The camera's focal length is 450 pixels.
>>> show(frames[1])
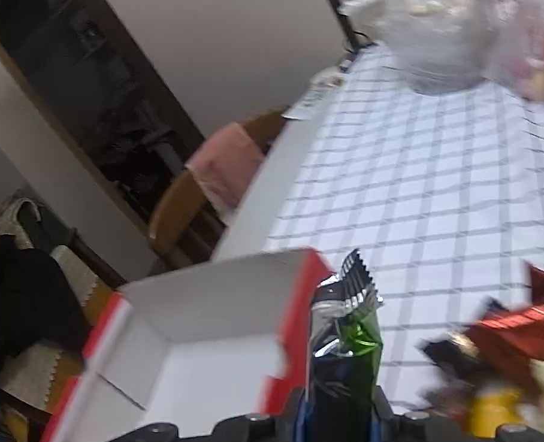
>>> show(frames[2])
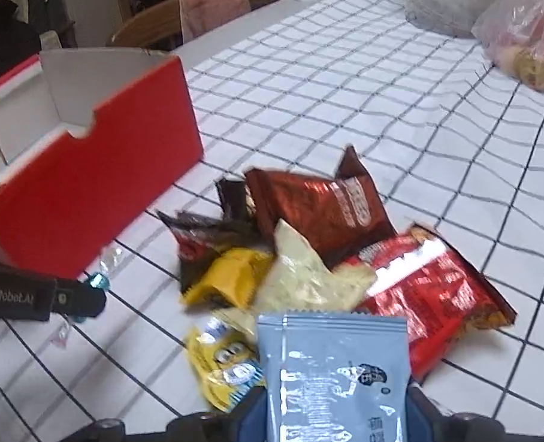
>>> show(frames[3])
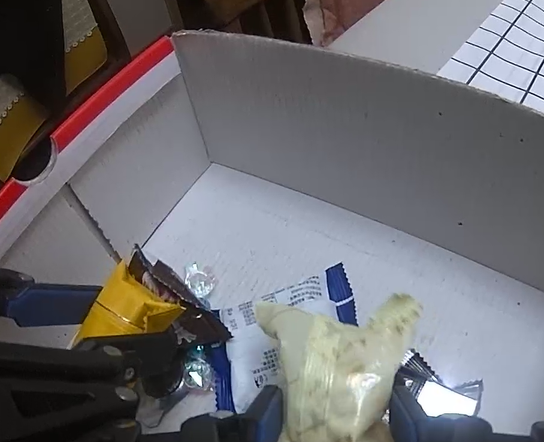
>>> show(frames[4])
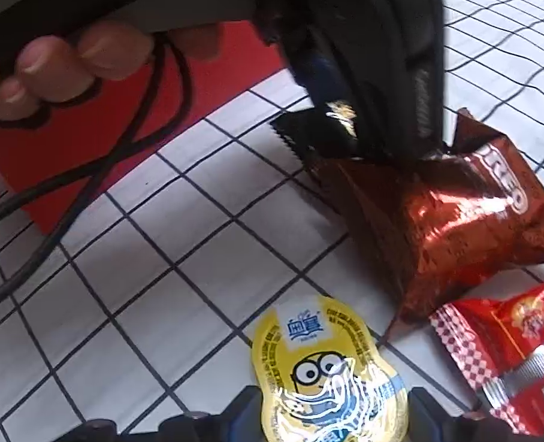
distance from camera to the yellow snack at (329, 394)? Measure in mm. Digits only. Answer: 148
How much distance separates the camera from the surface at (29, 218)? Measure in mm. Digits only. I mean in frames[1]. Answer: 1862
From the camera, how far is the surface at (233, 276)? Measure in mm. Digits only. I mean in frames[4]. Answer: 199
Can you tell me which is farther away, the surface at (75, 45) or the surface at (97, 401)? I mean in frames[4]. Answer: surface at (97, 401)
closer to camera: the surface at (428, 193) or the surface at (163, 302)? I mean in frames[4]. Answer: surface at (428, 193)
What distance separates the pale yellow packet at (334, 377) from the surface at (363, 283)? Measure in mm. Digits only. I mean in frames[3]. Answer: 119
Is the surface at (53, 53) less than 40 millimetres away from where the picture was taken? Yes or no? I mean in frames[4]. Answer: no
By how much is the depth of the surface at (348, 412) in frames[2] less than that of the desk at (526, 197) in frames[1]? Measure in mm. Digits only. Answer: 287
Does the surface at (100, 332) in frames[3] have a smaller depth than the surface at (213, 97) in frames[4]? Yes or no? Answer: yes
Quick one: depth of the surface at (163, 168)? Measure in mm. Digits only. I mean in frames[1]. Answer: 3614
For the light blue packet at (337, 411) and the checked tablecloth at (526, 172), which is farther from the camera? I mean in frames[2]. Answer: checked tablecloth
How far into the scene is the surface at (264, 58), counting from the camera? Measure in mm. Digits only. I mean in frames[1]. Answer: 1180
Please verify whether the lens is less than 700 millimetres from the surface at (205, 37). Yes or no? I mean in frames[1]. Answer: no
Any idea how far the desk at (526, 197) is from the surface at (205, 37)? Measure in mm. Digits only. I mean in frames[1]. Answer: 1028
